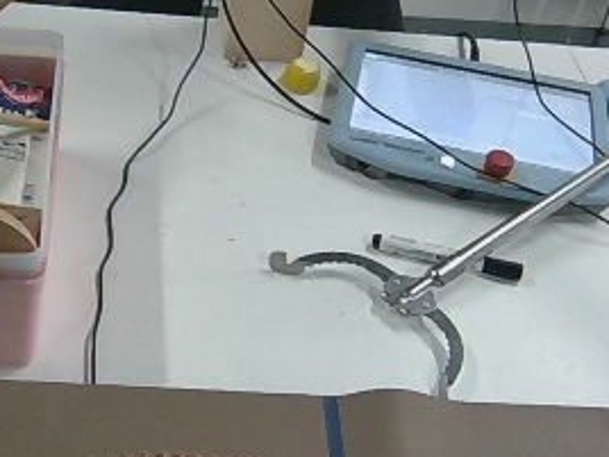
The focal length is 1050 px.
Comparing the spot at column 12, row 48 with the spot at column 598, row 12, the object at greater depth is the spot at column 598, row 12.
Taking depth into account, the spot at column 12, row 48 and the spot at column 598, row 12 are 216.3 centimetres apart.
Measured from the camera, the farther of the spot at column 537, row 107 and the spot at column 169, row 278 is the spot at column 537, row 107.
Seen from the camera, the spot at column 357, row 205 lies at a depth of 106.4 centimetres.
